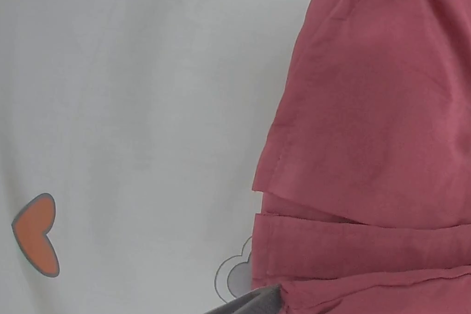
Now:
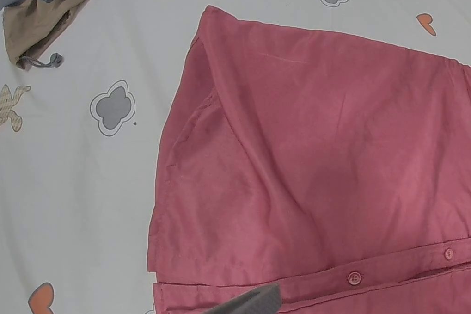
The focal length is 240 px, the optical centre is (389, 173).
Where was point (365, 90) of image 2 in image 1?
out of view
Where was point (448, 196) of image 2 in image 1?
out of view
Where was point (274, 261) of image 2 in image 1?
[461, 198]
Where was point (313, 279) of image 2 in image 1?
out of view
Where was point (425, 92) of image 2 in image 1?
out of view
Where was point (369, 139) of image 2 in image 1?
out of view
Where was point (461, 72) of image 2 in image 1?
out of view
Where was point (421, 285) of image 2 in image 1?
out of view
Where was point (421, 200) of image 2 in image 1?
out of view
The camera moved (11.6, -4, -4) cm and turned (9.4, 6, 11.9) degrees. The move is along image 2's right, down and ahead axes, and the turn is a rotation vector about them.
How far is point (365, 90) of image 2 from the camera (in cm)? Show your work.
Same point in image 1: out of view, so can't triangulate
Depth by eye: about 23.6 cm
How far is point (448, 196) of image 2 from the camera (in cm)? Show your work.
Same point in image 1: out of view, so can't triangulate
Depth by eye: about 26.4 cm
